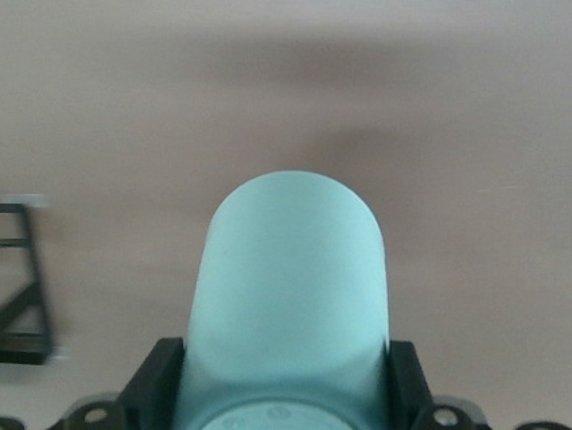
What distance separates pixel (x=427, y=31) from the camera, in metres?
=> 0.315 metres.
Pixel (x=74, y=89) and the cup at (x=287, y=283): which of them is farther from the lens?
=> Pixel (x=74, y=89).
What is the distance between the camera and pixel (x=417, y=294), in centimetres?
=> 38.9 centimetres.
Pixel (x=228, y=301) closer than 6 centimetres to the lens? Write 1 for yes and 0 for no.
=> 0
